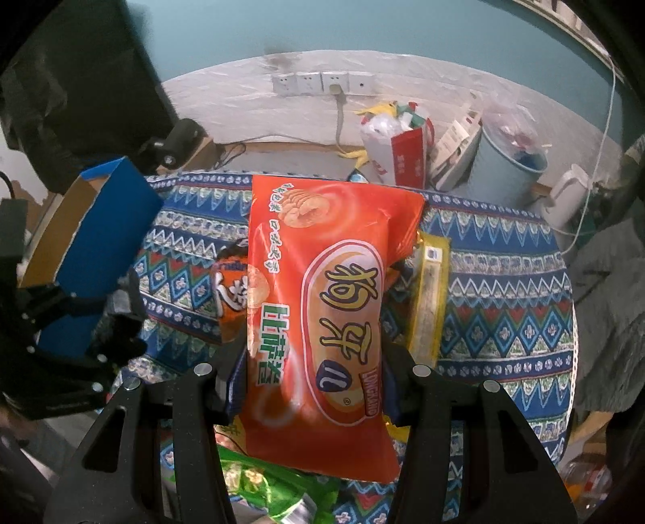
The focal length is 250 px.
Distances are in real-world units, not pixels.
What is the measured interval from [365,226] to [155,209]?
14.77 inches

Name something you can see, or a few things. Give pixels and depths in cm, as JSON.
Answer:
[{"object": "wall socket strip", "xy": [319, 83], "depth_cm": 66.7}, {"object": "red-and-white paper bag", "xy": [399, 153], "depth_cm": 59.7}, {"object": "pale blue bin", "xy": [504, 169], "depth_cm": 49.5}, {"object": "large red-orange biscuit bag", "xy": [323, 315], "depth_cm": 9.3}, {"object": "long yellow packet", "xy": [429, 294], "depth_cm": 22.3}]

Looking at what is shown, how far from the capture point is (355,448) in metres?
0.08

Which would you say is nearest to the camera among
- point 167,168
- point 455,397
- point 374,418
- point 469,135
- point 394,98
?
point 455,397

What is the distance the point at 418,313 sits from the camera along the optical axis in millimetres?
218

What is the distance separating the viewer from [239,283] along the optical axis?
221mm

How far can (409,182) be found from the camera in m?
0.70

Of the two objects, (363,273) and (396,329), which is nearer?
(363,273)

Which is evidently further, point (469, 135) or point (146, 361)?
point (469, 135)

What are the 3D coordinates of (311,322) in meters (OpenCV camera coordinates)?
(0.000, 0.023, 0.092)

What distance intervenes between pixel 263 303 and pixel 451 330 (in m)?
0.23

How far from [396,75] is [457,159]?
323 mm

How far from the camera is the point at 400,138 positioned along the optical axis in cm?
56.2

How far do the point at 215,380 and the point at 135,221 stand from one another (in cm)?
34.7

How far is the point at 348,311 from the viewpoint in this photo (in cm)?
9.3

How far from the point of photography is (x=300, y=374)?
8.8 cm

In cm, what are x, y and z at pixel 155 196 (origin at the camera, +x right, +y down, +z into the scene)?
(-25.5, -10.5, 33.8)

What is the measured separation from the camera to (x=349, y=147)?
0.88m
